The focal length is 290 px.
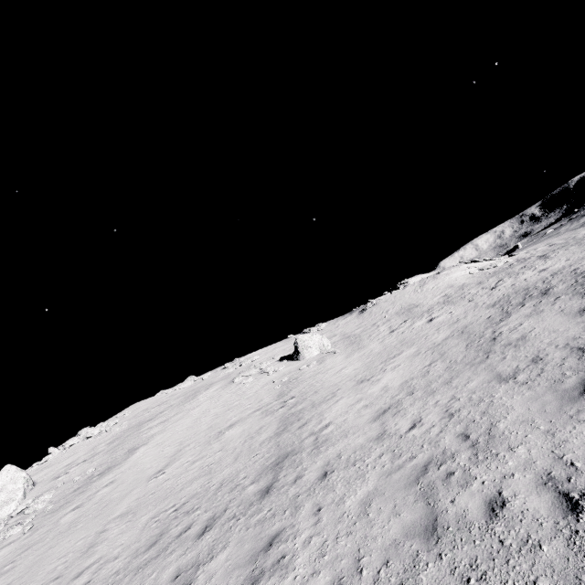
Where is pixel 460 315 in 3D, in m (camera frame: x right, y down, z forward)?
(10.72, 1.49, 18.69)

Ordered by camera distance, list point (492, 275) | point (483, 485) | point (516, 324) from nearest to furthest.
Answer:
point (483, 485) → point (516, 324) → point (492, 275)

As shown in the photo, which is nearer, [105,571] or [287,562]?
[287,562]

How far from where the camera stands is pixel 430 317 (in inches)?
867

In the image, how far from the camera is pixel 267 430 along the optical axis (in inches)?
581

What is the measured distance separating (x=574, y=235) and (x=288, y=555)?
44912 mm

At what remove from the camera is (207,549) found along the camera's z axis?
8023 millimetres

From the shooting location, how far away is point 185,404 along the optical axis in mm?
26359

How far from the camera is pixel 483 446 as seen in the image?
6.61 m

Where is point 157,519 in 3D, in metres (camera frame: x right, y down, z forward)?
(-5.09, 8.57, 11.04)

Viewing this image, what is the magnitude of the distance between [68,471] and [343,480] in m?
24.0

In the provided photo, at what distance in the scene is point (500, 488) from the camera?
5336mm

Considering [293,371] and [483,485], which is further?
[293,371]

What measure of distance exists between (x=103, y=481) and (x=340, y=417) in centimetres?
1524

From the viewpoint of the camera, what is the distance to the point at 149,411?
2859 cm

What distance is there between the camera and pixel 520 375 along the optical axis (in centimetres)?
866

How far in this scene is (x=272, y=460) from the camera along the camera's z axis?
1145cm

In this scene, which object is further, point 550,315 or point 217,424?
point 217,424

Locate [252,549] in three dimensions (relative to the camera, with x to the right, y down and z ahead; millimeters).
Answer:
(-974, 6302, 7164)

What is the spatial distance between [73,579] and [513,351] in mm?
16860

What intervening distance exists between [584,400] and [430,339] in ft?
34.8

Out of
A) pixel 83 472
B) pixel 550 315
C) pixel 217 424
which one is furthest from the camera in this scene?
pixel 83 472

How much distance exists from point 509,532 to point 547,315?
34.9ft
